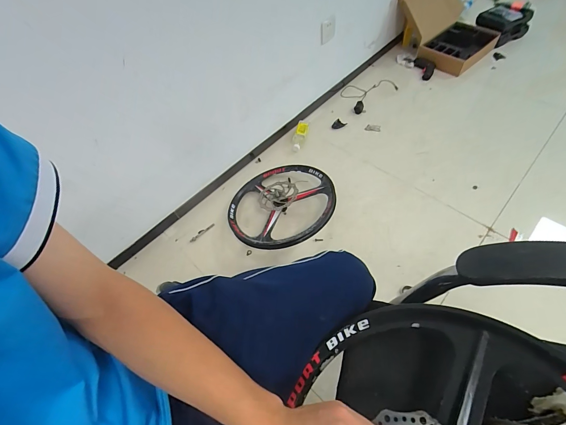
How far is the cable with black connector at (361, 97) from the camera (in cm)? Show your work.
Edges: (353, 112), (396, 84)
Actual size ≈ 27.1 cm
Apparent size = sqrt((396 - 353)^2 + (112 - 84)^2) = 51 px
Focal length ≈ 280 px
Depth = focal length * actual size / apparent size = 280 * 27.1 / 51 = 148.8 cm
